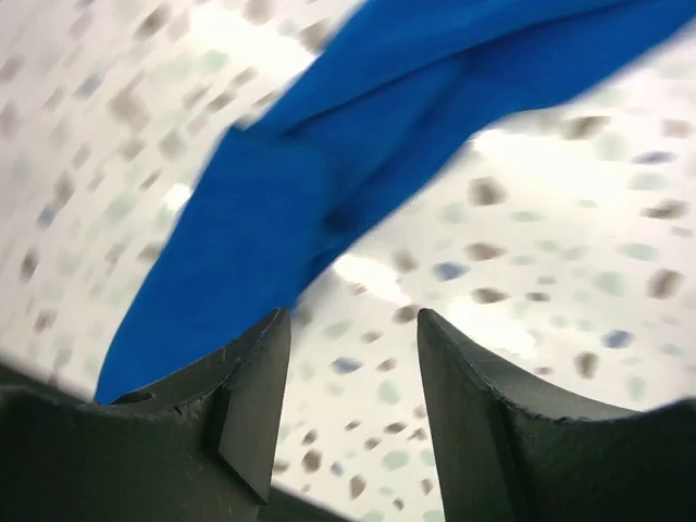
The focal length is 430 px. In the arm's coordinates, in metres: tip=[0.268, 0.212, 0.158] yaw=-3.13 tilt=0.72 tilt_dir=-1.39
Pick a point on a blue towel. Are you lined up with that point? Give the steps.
Blue towel: pixel (419, 73)
Where the gripper would land if lowered vertically: (386, 257)
Gap right in the picture ≈ 0.020 m
Gap up in the picture ≈ 0.107 m
Picture right, in the arm's axes = (cos(yaw), sin(yaw)) = (cos(-3.13), sin(-3.13)) = (-1.000, -0.012)
Picture up, in the arm's axes = (-sin(yaw), cos(yaw)) = (0.012, -1.000)
Move = gap right × picture right + gap up × picture up = 0.020 × (-1.000, -0.012) + 0.107 × (0.012, -1.000) = (-0.019, -0.107) m
Target = tip + move = (0.268, 0.212) + (-0.019, -0.107) = (0.249, 0.105) m
Length of the move = √((-0.019)² + (-0.107)²) = 0.109 m
Lined up (within 0.02 m)? 0.109 ≥ 0.02, so no
